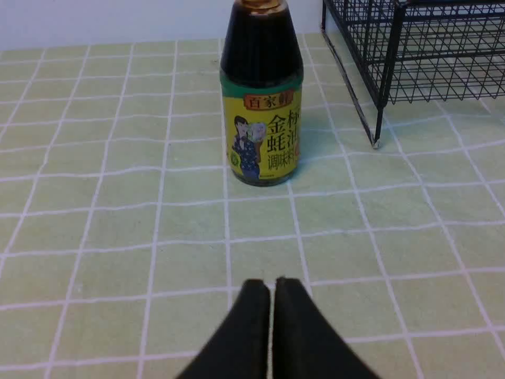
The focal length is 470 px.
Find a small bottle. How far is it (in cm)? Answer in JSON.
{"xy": [262, 65], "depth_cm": 29.6}
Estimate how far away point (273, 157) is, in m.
0.348
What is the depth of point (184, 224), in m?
0.339
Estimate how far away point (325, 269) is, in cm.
30.8
